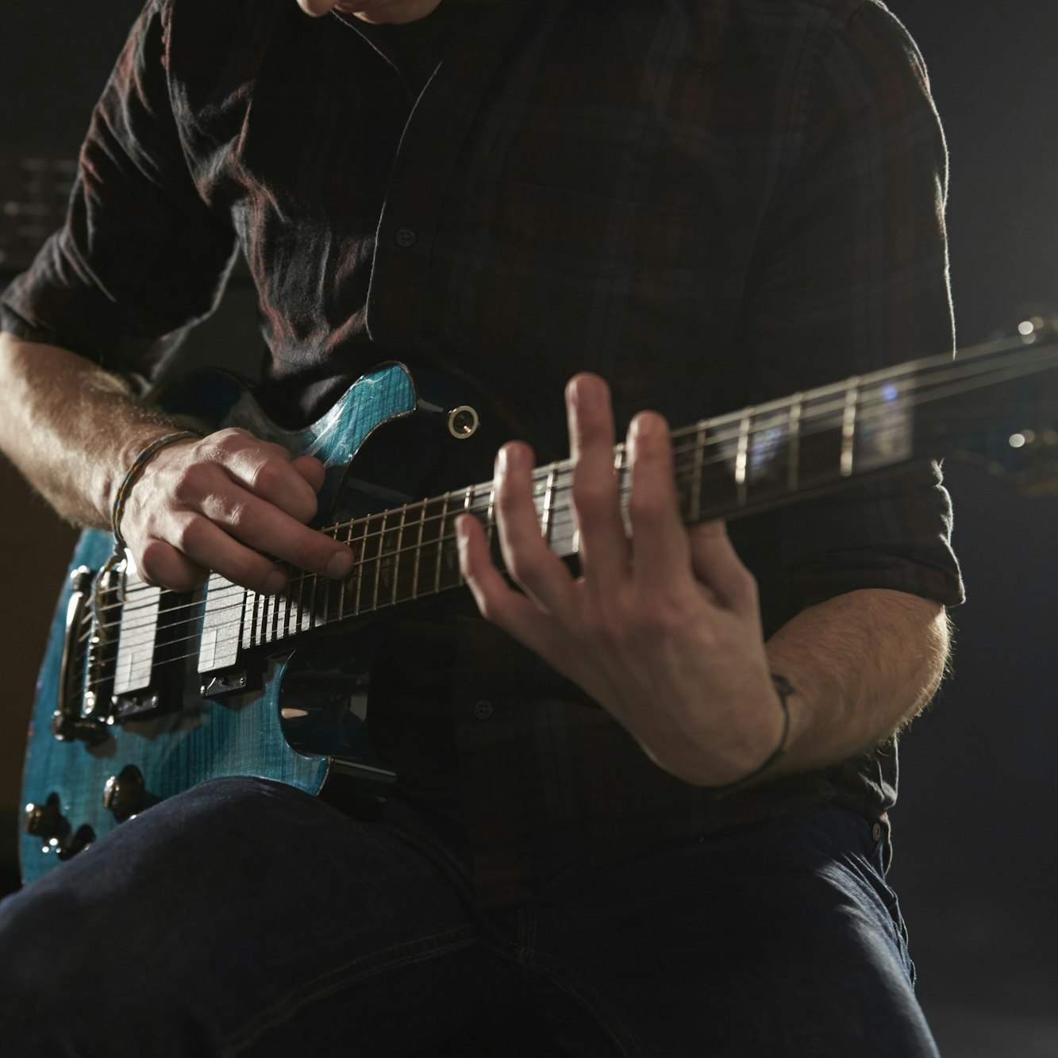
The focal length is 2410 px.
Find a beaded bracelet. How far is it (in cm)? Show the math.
Pixel: (135, 477)
Opposite edges: (111, 534), (178, 431)
Span in the image = √((178 − 111)² + (534 − 431)²) = 123 px
Actual span ≈ 7.7 cm
Distance from the camera = focal length × actual span ÷ span in the image = 2410 × 7.7 ÷ 123 = 150.9 cm
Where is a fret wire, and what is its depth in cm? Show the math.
Pixel: (417, 552)
Opposite edges: (413, 598), (424, 501)
Span in the image = √((424 − 413)² + (598 − 501)²) = 98 px
Actual span ≈ 5.4 cm
Distance from the camera = focal length × actual span ÷ span in the image = 2410 × 5.4 ÷ 98 = 132.8 cm
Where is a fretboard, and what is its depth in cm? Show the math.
Pixel: (702, 478)
Opposite edges: (206, 625), (949, 364)
Span in the image = √((949 − 206)² + (625 − 364)²) = 788 px
Actual span ≈ 39.3 cm
Distance from the camera = focal length × actual span ÷ span in the image = 2410 × 39.3 ÷ 788 = 120.2 cm
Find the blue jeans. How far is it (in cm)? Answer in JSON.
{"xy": [427, 953], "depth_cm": 134.6}
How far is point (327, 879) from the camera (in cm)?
134.4
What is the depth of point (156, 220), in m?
1.73
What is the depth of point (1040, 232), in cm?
225.4
